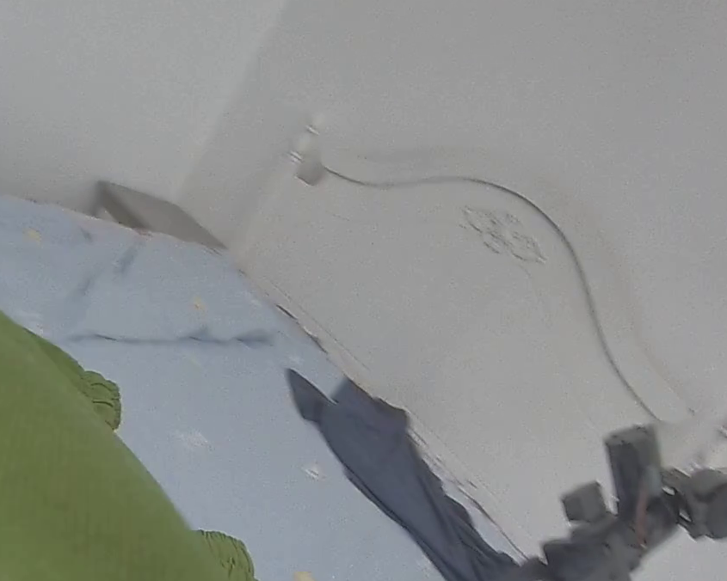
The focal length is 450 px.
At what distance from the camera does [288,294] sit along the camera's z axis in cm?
145.1

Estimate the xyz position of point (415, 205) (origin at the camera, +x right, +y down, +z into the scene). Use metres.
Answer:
(0.148, -0.236, 1.319)

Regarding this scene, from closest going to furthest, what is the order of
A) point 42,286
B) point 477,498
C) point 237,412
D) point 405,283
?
point 42,286, point 237,412, point 477,498, point 405,283

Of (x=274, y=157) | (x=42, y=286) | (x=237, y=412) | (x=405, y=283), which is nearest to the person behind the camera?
(x=42, y=286)

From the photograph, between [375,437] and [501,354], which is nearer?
[375,437]

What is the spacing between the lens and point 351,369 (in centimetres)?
131.7

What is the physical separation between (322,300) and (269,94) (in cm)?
84.4

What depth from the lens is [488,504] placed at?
42.66 inches

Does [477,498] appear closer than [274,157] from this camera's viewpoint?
Yes

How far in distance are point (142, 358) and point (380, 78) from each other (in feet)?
3.929

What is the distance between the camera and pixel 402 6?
1.452 metres

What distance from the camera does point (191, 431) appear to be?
1.839 ft

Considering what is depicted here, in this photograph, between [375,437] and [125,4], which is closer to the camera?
[375,437]

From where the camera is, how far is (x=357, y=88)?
147.9cm

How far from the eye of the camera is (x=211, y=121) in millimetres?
1791

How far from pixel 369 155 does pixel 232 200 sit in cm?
58.9

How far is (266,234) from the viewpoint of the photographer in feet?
4.994

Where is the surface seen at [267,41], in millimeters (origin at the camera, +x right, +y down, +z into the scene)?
(-316, -1011, 1717)

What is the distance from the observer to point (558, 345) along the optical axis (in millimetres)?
1108

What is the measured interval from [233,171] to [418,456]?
1.259m

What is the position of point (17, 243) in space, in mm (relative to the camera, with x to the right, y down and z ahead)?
(-527, -99, 564)

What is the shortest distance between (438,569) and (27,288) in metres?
0.798

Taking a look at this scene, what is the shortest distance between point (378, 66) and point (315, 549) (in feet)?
4.633
